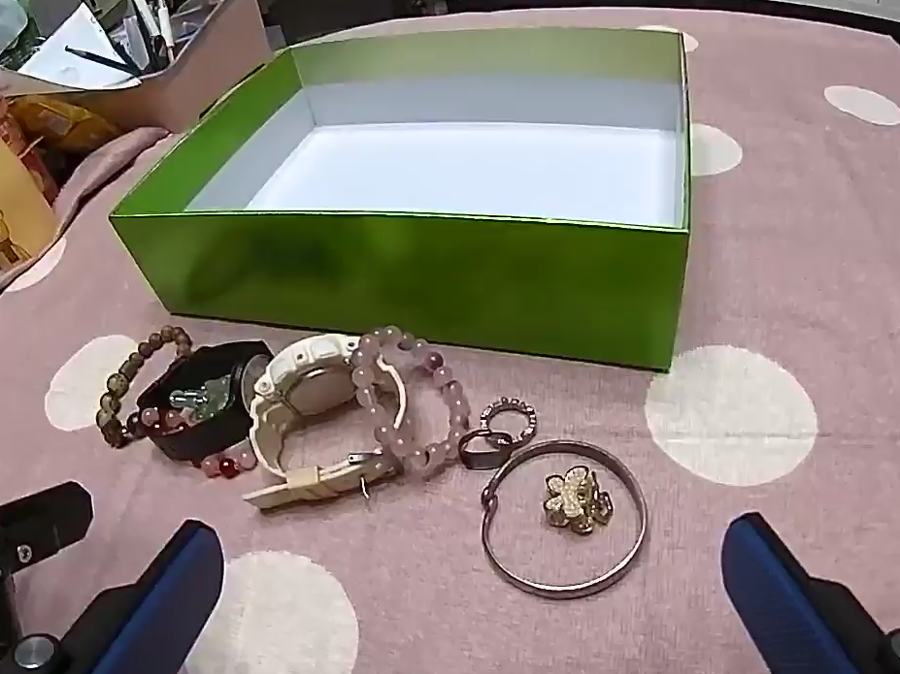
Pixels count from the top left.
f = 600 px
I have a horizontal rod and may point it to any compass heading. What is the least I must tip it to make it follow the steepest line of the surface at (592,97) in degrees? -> 89
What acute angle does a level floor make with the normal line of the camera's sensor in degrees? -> 47
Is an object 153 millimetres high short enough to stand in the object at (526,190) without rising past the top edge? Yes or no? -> no
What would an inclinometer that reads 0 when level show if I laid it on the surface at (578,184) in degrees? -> 1
